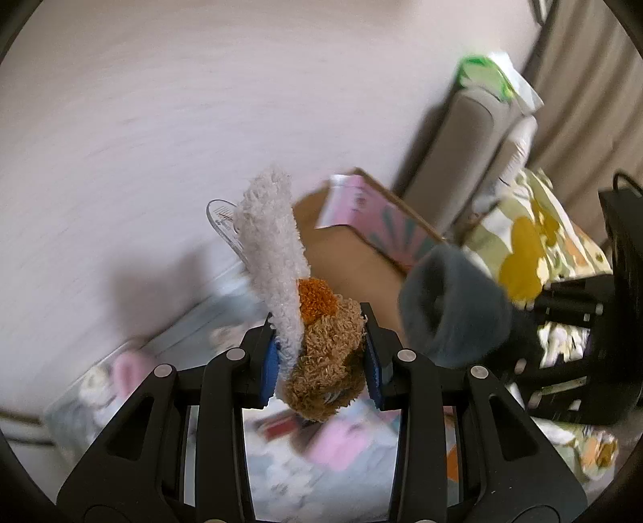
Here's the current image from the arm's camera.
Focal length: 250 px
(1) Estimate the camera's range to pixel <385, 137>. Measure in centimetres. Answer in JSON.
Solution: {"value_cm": 30.6}
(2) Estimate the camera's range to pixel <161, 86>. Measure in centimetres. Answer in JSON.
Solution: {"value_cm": 9.3}
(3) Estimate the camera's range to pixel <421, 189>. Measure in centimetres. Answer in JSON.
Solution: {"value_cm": 45.4}
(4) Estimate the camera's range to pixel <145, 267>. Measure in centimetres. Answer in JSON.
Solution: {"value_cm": 17.4}
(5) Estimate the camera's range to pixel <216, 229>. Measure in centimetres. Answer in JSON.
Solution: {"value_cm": 21.3}
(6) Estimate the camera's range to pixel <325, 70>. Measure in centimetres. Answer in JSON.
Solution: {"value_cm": 16.3}
